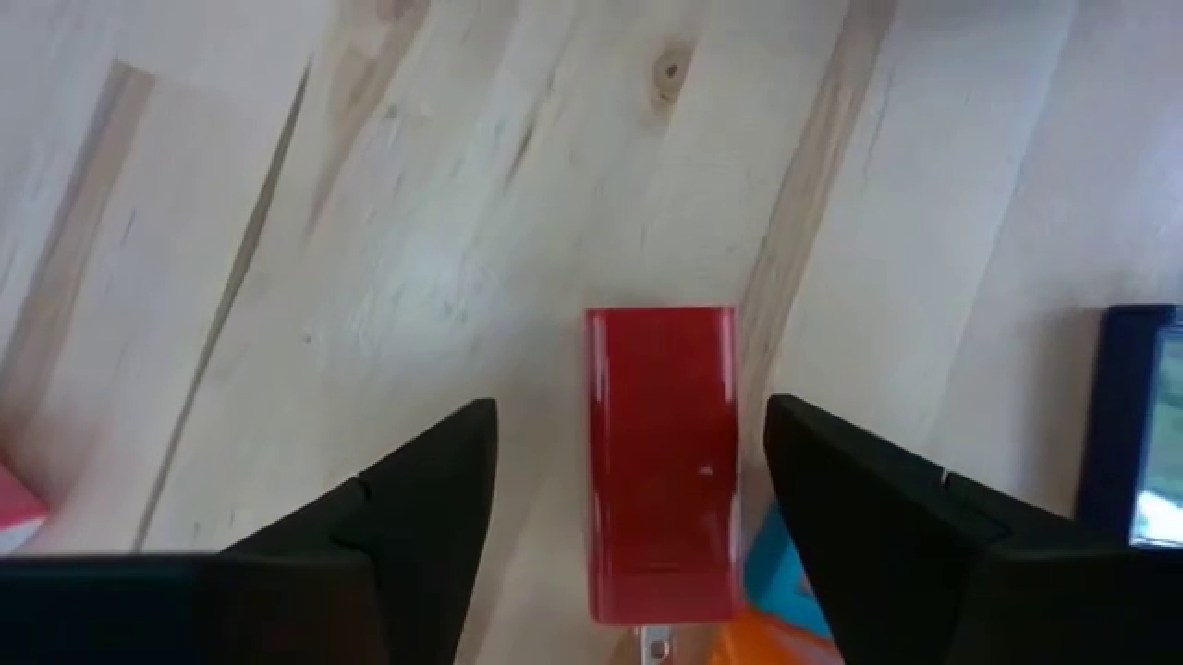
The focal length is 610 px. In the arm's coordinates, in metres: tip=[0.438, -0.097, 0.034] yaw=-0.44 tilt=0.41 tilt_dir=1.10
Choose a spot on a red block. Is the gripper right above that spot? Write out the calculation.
Red block: at (664, 464)
Going straight down, the gripper lands at: (646, 432)
Gap right in the picture ≈ 0.003 m
Gap up in the picture ≈ -0.005 m
Picture right, in the arm's axes = (cos(yaw), sin(yaw)) = (cos(-0.44), sin(-0.44)) = (0.905, -0.426)
Picture up, in the arm's axes = (-sin(yaw), cos(yaw)) = (0.426, 0.905)
Move = gap right · picture right + gap up · picture up = 0.003 · (0.905, -0.426) + (-0.005) · (0.426, 0.905) = (0.001, -0.006) m
Target = tip + move = (0.438, -0.097) + (0.001, -0.006) = (0.439, -0.103) m
Distance to move = √(0.001² + (-0.006)²) = 0.006 m
Lined up (within 0.02 m)? 0.006 < 0.02, so yes
